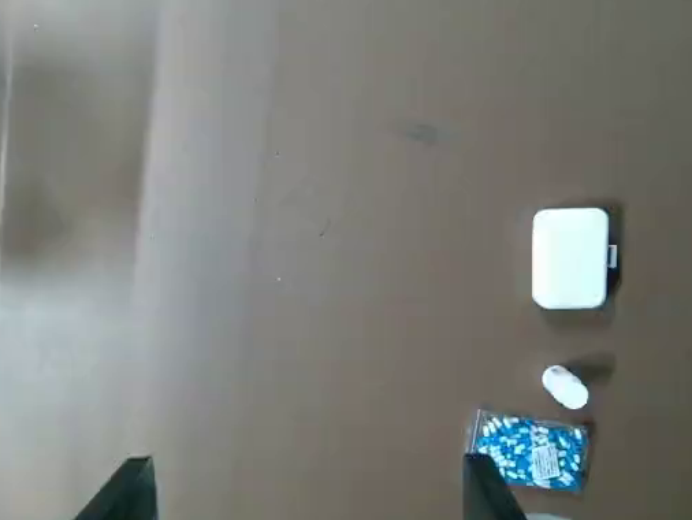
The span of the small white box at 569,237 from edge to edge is 7.8 cm.
